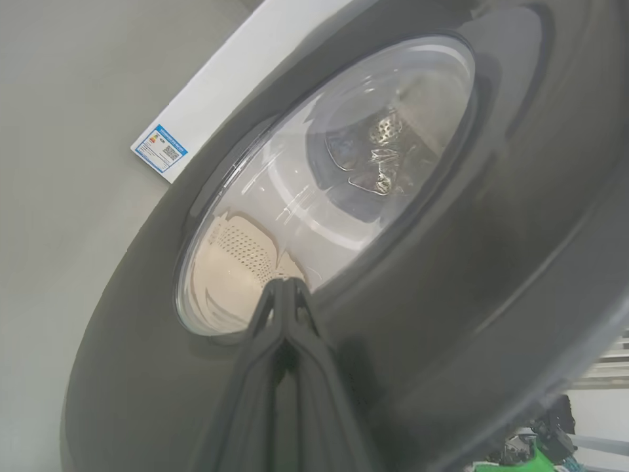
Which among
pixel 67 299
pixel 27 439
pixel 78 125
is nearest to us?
pixel 27 439

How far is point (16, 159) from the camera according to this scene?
0.490 m

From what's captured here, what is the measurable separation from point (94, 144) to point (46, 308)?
31.8 centimetres

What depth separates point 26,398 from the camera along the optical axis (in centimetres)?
40.6

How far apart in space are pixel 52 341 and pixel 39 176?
277 mm

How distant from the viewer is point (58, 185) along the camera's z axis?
52.9 cm

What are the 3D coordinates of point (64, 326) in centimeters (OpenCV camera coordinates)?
(-39.8, 14.5, 47.5)

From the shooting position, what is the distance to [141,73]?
0.720 meters

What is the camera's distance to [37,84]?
547mm

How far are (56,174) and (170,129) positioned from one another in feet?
0.700

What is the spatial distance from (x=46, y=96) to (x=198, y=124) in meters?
0.299

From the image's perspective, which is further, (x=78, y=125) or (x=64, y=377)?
(x=78, y=125)

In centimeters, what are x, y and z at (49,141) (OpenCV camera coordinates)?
(-46.9, -16.9, 53.8)

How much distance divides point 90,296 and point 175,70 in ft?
1.925

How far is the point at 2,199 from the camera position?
462mm

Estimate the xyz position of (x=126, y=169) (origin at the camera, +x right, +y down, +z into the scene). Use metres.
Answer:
(-0.380, -0.135, 0.633)

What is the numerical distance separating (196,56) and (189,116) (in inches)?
16.61

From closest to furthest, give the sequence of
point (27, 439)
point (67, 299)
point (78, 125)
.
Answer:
1. point (27, 439)
2. point (67, 299)
3. point (78, 125)

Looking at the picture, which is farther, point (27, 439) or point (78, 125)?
point (78, 125)

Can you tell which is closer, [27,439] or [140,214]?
[27,439]

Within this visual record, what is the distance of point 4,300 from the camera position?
0.427 m

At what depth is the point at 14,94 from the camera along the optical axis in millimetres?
513

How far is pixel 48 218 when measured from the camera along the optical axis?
504mm
